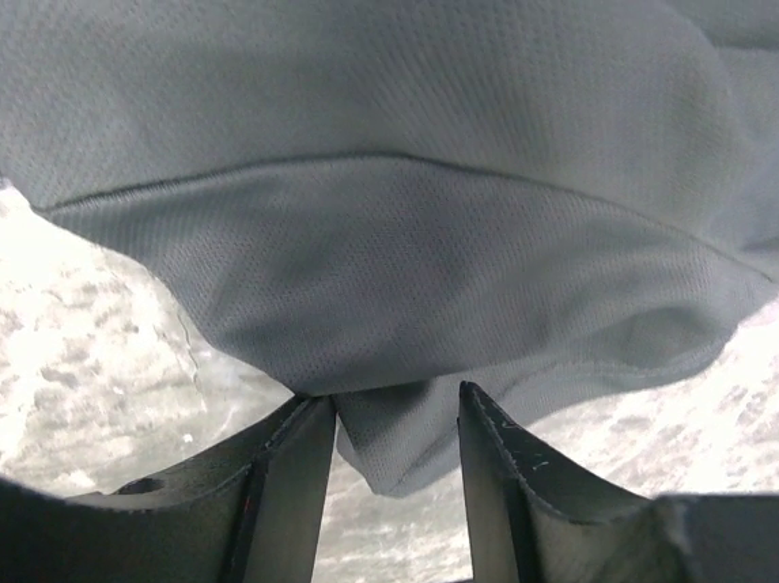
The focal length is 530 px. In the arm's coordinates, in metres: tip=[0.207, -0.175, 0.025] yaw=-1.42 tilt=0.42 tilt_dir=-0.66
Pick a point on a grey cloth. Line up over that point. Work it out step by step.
Grey cloth: pixel (537, 200)
Spot straight below the gripper: (395, 392)
Error right in the image ≈ 0.031 m
Error up in the image ≈ 0.056 m
Image right, in the arm's axes = (cos(yaw), sin(yaw)) = (cos(-1.42), sin(-1.42)) = (0.150, -0.989)
Image up, in the arm's axes = (-sin(yaw), cos(yaw)) = (0.989, 0.150)
Move = error right × image right + error up × image up = 0.031 × (0.150, -0.989) + 0.056 × (0.989, 0.150) = (0.060, -0.022) m
Target = tip + move = (0.207, -0.175) + (0.060, -0.022) = (0.267, -0.197) m
Length of the move = √(0.060² + (-0.022)²) = 0.064 m
Lined up to begin with (within 0.02 m)? 0.064 ≥ 0.02, so no
